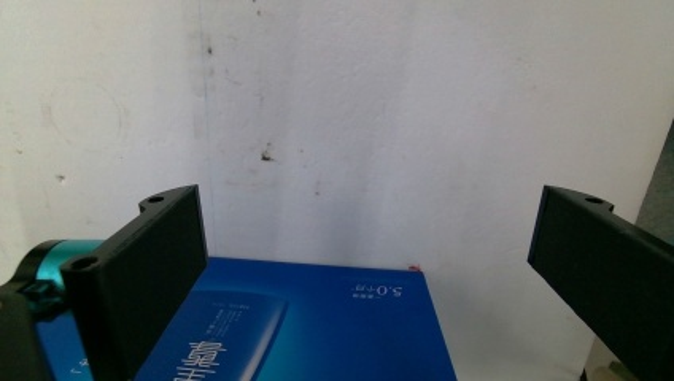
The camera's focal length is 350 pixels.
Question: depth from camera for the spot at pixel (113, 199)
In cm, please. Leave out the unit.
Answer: 26.0

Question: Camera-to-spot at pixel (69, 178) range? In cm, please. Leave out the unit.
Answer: 25.7

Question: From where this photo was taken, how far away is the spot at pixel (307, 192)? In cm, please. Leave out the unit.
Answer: 25.0

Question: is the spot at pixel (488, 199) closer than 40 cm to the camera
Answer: Yes.

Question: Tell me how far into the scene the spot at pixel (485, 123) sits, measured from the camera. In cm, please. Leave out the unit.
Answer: 22.6

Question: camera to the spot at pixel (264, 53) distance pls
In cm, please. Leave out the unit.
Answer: 22.0

